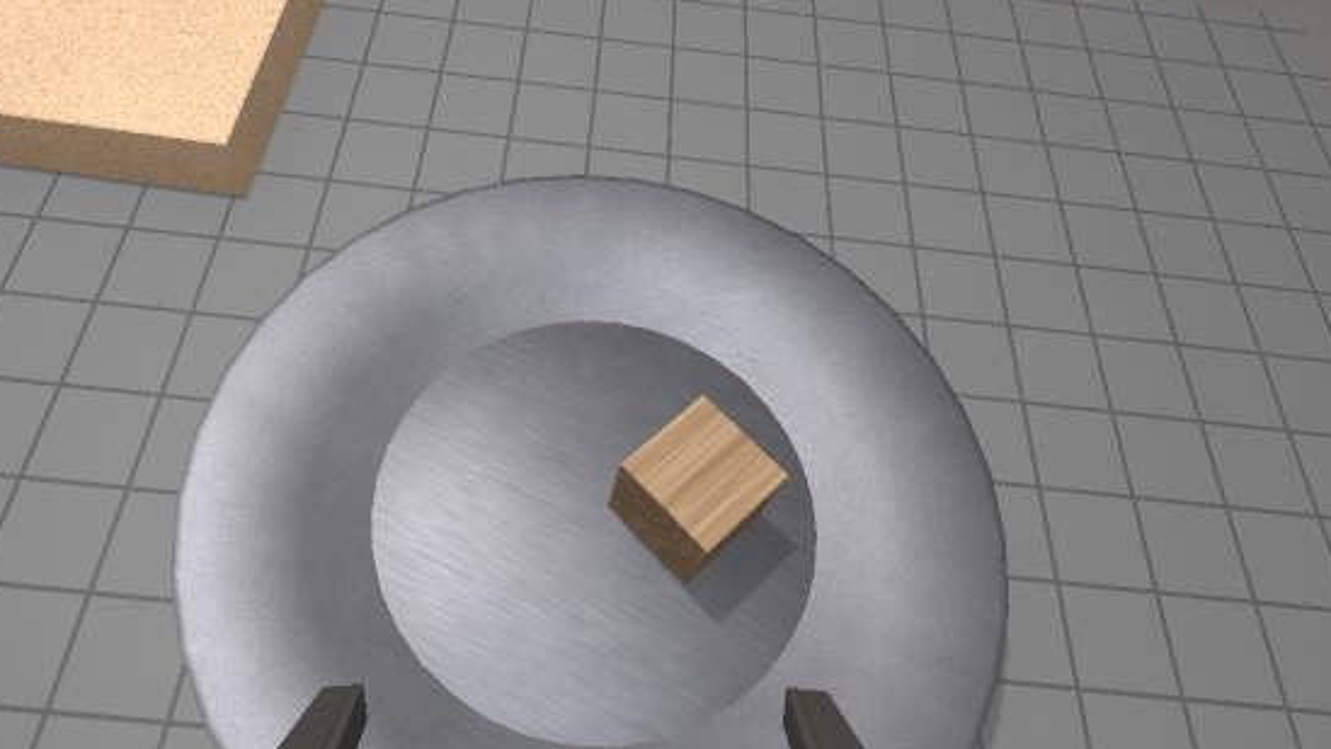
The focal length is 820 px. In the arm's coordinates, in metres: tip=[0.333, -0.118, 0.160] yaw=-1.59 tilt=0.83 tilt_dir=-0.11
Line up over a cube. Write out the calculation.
Cube: at (694, 488)
Going straight down, the gripper lands at: (552, 747)
Error right in the picture ~ 0.040 m
Error up in the picture ~ 0.071 m
Picture right, in the arm's axes = (cos(yaw), sin(yaw)) = (cos(-1.59), sin(-1.59)) = (-0.019, -1.000)
Picture up, in the arm's axes = (-sin(yaw), cos(yaw)) = (1.000, -0.019)
Move = error right * picture right + error up * picture up = 0.040 * (-0.019, -1.000) + 0.071 * (1.000, -0.019) = (0.070, -0.041) m
Target = tip + move = (0.333, -0.118) + (0.070, -0.041) = (0.403, -0.159) m
Distance to move = sqrt(0.070**2 + (-0.041)**2) = 0.081 m
Lined up before the move (within 0.02 m)? 0.081 >= 0.02, so no
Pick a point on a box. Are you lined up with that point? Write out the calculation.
Box: at (78, 37)
Going straight down, the gripper lands at: (552, 747)
Error right in the picture ~ -0.202 m
Error up in the picture ~ 0.264 m
Picture right, in the arm's axes = (cos(yaw), sin(yaw)) = (cos(-1.59), sin(-1.59)) = (-0.019, -1.000)
Picture up, in the arm's axes = (-sin(yaw), cos(yaw)) = (1.000, -0.019)
Move = error right * picture right + error up * picture up = -0.202 * (-0.019, -1.000) + 0.264 * (1.000, -0.019) = (0.268, 0.197) m
Target = tip + move = (0.333, -0.118) + (0.268, 0.197) = (0.601, 0.079) m
Distance to move = sqrt(0.268**2 + 0.197**2) = 0.333 m
Lined up (within 0.02 m)? 0.333 >= 0.02, so no
